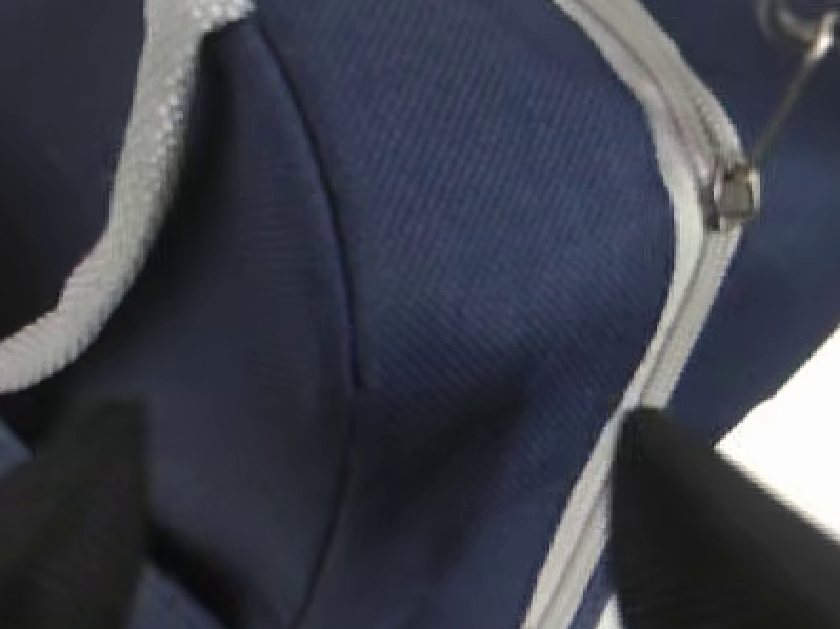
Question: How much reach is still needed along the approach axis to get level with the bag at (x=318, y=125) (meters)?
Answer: Estimated 0.029 meters.

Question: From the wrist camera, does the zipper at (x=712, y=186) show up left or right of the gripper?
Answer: Should be right.

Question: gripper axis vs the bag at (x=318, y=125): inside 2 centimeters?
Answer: No.

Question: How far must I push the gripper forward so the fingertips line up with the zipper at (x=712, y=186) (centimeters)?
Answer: 4.0 centimeters in the pointing direction.

